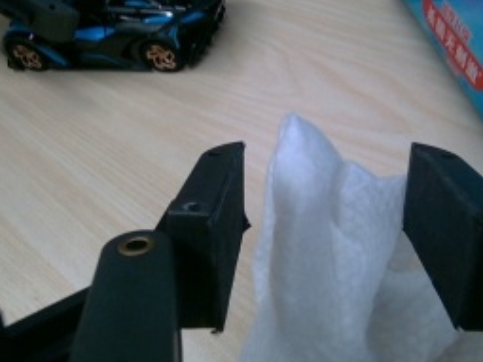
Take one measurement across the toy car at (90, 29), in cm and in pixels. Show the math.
Real size ~ 12.9 cm
Endpoints: (4, 43), (223, 8)
Apparent size = sqrt((223 - 4)**2 + (43 - 8)**2) = 222 px
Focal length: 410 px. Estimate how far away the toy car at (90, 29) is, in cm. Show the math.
Distance = focal length * real size / apparent size = 410 * 12.9 / 222 = 23.8 cm
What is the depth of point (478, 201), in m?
0.073
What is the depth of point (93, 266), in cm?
16.1
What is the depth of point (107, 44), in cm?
22.5
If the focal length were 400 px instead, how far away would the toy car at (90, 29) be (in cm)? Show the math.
Distance = focal length * real size / apparent size = 400 * 12.9 / 222 = 23.2 cm
